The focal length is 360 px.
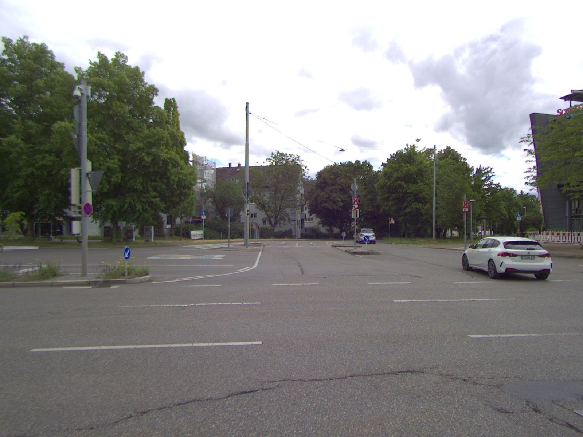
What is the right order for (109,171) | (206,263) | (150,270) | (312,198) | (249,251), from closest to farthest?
(150,270), (206,263), (249,251), (109,171), (312,198)

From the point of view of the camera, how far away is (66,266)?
14613 mm

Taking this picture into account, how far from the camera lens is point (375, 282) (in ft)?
36.4

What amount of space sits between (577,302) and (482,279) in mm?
3835

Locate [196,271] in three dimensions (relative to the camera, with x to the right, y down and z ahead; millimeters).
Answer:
(-3555, 1923, 13438)

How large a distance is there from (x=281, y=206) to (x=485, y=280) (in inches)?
2087

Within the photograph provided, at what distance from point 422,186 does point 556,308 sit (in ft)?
124

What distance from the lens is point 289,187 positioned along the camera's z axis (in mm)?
65450

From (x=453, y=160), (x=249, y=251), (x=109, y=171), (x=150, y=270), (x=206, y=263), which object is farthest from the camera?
(x=453, y=160)

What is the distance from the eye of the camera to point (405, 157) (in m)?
45.0

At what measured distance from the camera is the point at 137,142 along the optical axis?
84.0 feet

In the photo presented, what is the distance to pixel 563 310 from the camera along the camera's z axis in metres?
7.10

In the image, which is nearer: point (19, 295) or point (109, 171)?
point (19, 295)

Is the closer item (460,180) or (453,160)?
(460,180)

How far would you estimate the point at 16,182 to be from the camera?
27.0 m

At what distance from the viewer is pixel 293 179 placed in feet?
212

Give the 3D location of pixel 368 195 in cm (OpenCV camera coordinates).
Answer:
(1479, -428, 6860)

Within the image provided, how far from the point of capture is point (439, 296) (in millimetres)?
8805

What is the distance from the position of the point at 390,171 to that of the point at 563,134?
66.7ft

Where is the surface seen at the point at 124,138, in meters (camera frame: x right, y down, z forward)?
(-12.74, -5.84, 27.38)

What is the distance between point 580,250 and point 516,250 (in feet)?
50.5

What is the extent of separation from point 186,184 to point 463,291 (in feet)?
80.3

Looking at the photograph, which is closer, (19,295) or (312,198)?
(19,295)
